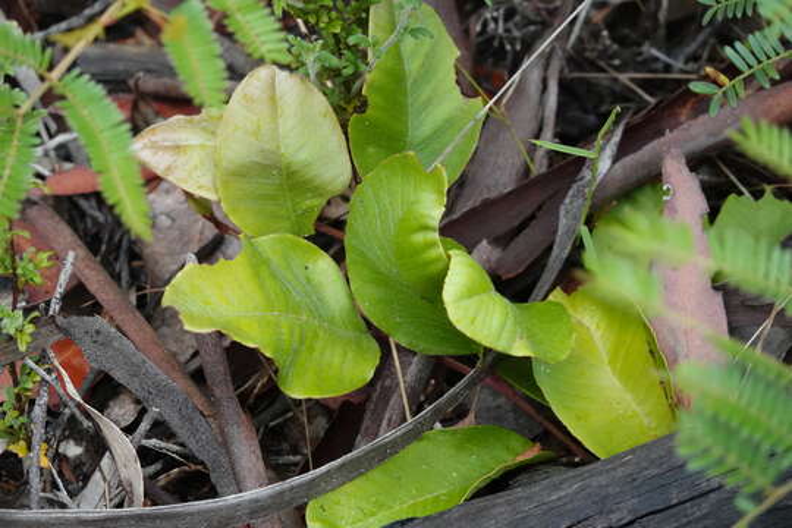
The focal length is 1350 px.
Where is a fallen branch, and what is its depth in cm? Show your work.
Location: (112, 298)
Edge pixels: (31, 204), (210, 415)
Apparent span = √((210 - 31)² + (415 - 204)²) = 277 px
True span ≈ 10.9 cm
Distance from the camera = focal length × true span / apparent span = 1350 × 10.9 / 277 = 53.1 cm
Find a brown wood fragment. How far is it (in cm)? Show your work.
Location: (688, 277)
Edge pixels: (679, 151), (691, 360)
Apparent span = √((691 - 679)² + (360 - 151)²) = 209 px
True span ≈ 7.6 cm
Distance from the camera = focal length × true span / apparent span = 1350 × 7.6 / 209 = 49.1 cm
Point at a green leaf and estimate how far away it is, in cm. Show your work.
Location: (282, 313)
Edge pixels: (192, 264), (376, 365)
Apparent span = √((376 - 192)² + (365 - 264)²) = 210 px
True span ≈ 7.4 cm
Distance from the camera = focal length × true span / apparent span = 1350 × 7.4 / 210 = 47.6 cm
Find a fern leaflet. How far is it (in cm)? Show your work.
Location: (107, 148)
Edge pixels: (72, 71), (148, 238)
Apparent span = √((148 - 72)² + (238 - 71)²) = 183 px
True span ≈ 5.5 cm
Distance from the camera = focal length × true span / apparent span = 1350 × 5.5 / 183 = 40.6 cm
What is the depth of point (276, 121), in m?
0.484
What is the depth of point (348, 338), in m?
0.491
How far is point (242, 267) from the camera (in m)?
0.469
